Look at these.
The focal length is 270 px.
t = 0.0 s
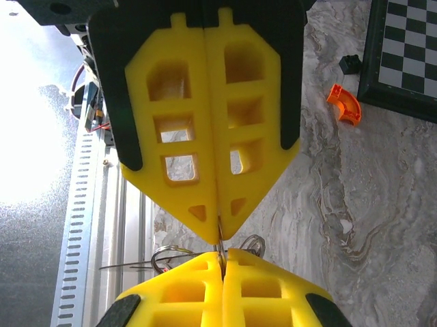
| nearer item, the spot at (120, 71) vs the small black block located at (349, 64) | spot at (120, 71) |
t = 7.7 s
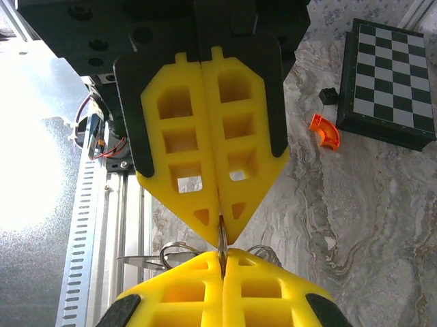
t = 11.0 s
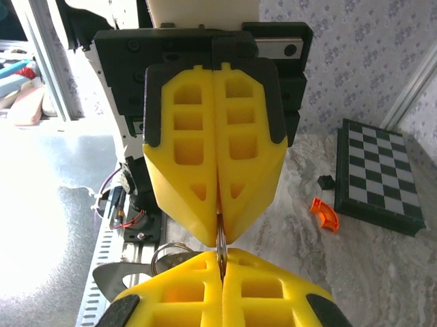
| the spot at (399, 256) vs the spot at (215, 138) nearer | spot at (215, 138) |
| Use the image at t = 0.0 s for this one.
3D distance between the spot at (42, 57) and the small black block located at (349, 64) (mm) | 610 |
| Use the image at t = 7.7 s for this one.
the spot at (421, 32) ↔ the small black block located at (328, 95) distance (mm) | 418 |
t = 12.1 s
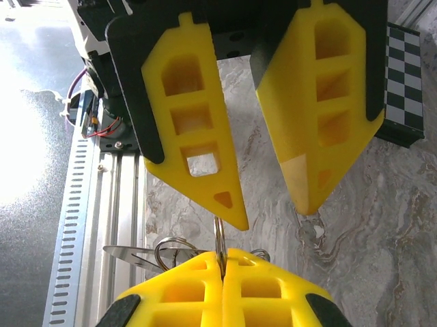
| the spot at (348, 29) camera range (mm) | 75 |
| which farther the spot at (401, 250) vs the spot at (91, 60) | spot at (401, 250) |
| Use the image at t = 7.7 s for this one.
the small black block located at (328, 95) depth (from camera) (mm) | 588 |
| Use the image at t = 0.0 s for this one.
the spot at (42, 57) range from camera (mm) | 524 |
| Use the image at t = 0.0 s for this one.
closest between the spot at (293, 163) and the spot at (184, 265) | spot at (184, 265) |
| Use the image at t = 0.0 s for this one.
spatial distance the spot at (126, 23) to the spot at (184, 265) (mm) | 67 |
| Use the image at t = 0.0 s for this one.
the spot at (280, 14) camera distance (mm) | 66 |
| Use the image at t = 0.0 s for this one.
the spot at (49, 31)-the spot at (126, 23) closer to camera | spot at (126, 23) |
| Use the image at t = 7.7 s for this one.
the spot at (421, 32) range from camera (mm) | 740 |
